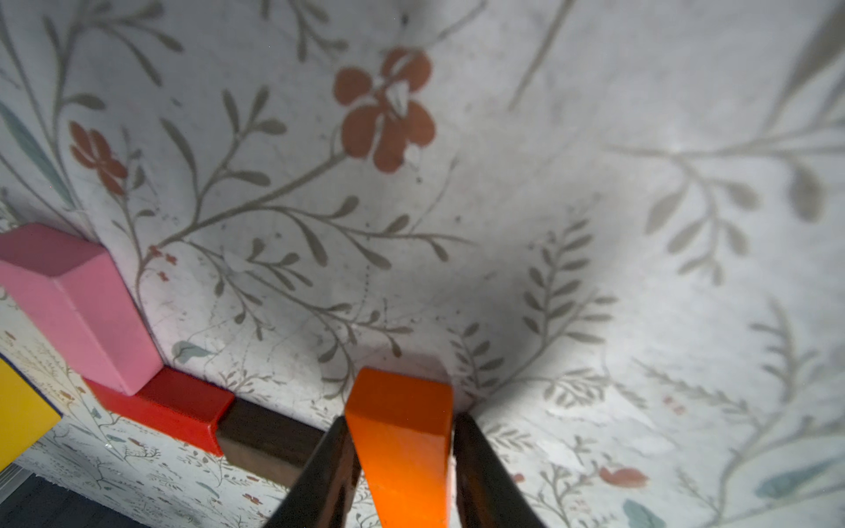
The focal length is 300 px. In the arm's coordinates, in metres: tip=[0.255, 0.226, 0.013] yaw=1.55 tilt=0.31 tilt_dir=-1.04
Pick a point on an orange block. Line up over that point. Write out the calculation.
Orange block: at (402, 456)
Spot straight below the gripper: (412, 428)
Error right in the image: about -0.001 m
Error up in the image: about 0.000 m
Image right, in the arm's axes = (cos(yaw), sin(yaw)) = (cos(1.55), sin(1.55)) = (0.021, 1.000)
Image up, in the arm's axes = (-sin(yaw), cos(yaw)) = (-1.000, 0.021)
Move = error right * image right + error up * image up = -0.001 * (0.021, 1.000) + 0.000 * (-1.000, 0.021) = (0.000, -0.001) m
Target = tip + move = (0.255, 0.226) + (0.000, -0.001) = (0.255, 0.225) m
Length of the move = sqrt(0.000^2 + (-0.001)^2) = 0.001 m
Lined up to begin with (within 0.02 m)? 0.001 < 0.02, so yes
